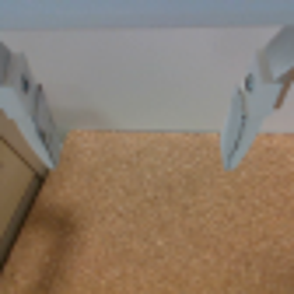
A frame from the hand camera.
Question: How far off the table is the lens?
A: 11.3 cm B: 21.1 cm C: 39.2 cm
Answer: C: 39.2 cm

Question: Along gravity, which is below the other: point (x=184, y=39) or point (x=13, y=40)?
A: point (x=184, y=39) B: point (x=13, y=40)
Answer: A: point (x=184, y=39)

